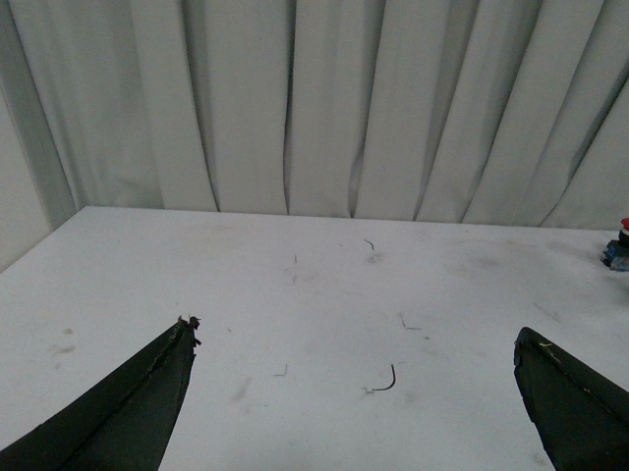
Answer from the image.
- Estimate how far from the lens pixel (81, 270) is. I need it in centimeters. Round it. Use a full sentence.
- The depth of pixel (81, 270) is 55 centimeters.
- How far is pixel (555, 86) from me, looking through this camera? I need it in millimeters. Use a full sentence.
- The estimated depth of pixel (555, 86) from the camera is 536 millimeters.
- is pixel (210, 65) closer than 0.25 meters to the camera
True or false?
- false
